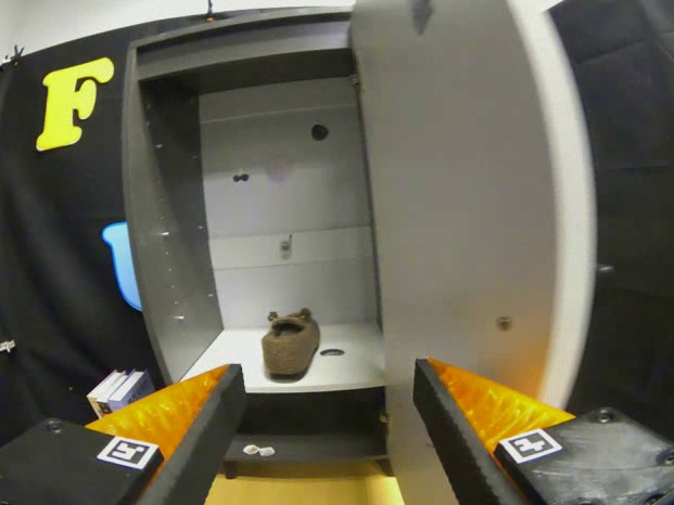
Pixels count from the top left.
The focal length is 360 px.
Is point column 330, row 440 further back in the scene than point column 218, row 251?
no
Which lies at the greater depth: point column 310, row 368 or point column 599, row 196?
point column 599, row 196
From this vantage point, how far off is point column 265, row 133? Measure in millimetres.
696 mm
Where along the depth axis is point column 47, row 363, counting from the camera? Measure in millimetres.
776 mm
distance camera point column 355, row 227
Measure in millimetres.
726 mm
